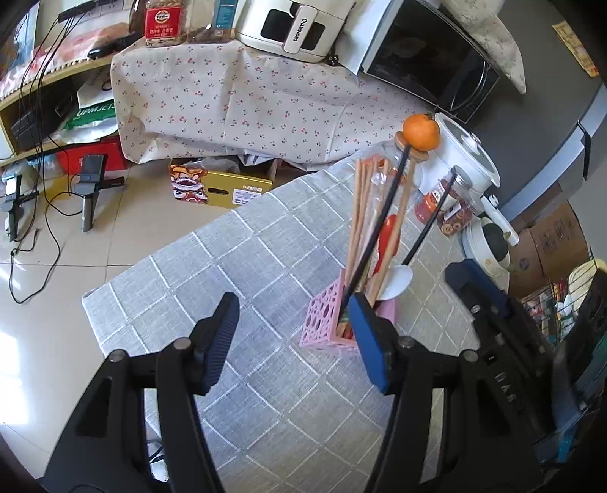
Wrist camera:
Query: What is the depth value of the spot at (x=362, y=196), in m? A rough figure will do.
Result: 0.19 metres.
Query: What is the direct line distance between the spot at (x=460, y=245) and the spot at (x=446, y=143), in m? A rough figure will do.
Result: 0.26 metres.
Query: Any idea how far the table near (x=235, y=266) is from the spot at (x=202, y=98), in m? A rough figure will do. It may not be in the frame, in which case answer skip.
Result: 0.40 metres.
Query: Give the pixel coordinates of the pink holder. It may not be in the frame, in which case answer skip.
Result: (x=323, y=322)
